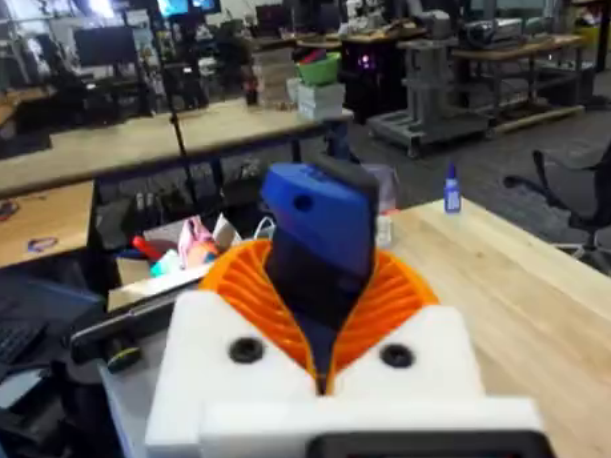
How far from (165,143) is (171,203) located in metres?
0.755

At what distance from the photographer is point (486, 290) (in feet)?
2.538

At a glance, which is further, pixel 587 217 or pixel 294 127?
pixel 294 127

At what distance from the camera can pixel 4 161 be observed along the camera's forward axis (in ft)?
7.883

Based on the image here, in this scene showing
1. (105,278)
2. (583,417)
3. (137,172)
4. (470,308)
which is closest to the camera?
(583,417)

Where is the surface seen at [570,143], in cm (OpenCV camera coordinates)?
(201.4, -65.4, 366.8)

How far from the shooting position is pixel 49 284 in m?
0.910

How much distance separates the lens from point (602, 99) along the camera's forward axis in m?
4.561

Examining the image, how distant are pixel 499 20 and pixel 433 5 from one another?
591 millimetres

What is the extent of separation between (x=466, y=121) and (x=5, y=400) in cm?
401.5

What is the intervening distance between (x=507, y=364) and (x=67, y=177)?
194.5 cm

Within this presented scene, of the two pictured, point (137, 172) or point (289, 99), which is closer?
point (137, 172)

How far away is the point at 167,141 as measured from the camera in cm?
237.1

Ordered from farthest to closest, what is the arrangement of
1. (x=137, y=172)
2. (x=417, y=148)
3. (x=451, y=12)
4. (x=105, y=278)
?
(x=451, y=12) → (x=417, y=148) → (x=137, y=172) → (x=105, y=278)

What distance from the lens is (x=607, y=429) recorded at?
527 millimetres

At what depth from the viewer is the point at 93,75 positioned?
389.7 centimetres

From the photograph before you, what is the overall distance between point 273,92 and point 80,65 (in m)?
2.164

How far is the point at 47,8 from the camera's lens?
4961mm

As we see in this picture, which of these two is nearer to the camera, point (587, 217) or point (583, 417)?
point (583, 417)

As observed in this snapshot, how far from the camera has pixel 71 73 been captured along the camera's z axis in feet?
11.924

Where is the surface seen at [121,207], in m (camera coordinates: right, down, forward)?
(-1.168, -0.141, 3.111)

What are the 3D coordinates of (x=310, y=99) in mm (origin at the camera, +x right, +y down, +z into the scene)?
(25, -606, 2258)

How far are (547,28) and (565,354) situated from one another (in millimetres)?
4296
